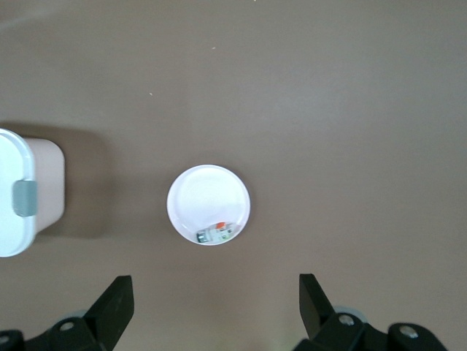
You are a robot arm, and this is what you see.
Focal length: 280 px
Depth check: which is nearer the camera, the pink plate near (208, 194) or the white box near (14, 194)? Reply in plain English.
Looking at the pink plate near (208, 194) and the white box near (14, 194), the camera sits closer to the white box.
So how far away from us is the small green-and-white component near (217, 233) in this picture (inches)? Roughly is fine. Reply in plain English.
The small green-and-white component near (217, 233) sits 24 inches from the camera.
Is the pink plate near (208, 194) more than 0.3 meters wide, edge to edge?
no
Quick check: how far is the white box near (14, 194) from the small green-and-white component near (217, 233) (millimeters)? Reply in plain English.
The real-world distance between the white box near (14, 194) and the small green-and-white component near (217, 233) is approximately 381 millimeters.
